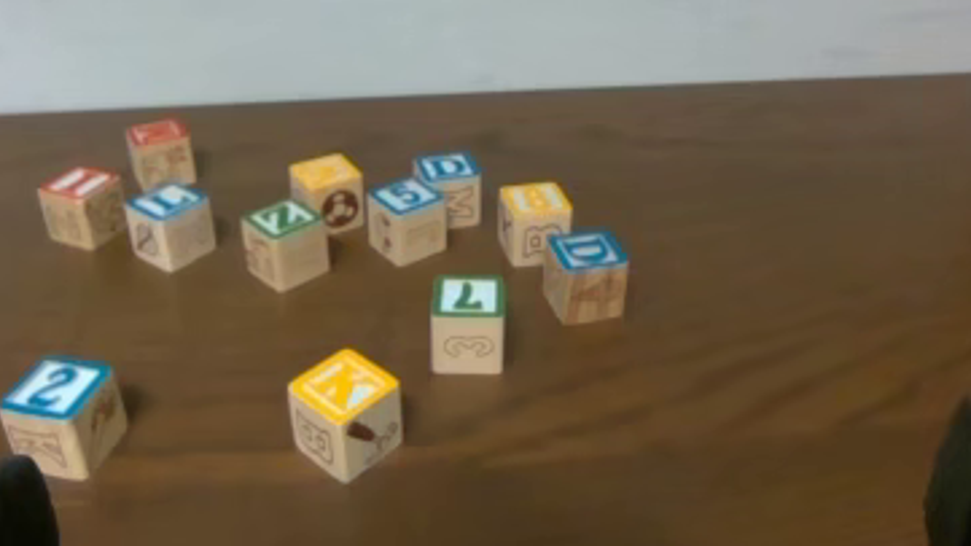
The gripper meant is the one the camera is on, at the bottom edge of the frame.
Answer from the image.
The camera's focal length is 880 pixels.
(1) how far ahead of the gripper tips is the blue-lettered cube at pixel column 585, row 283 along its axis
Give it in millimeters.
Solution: Roughly 270 millimeters
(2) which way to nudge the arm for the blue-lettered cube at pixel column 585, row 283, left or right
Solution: Right
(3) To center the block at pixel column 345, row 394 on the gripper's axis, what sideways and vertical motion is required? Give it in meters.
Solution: Left: 0.051 meters, then down: 0.117 meters
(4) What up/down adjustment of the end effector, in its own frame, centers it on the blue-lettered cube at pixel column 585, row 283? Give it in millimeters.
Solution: Down: 117 millimeters
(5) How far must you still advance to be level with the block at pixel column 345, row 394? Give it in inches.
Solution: Roughly 7.4 inches
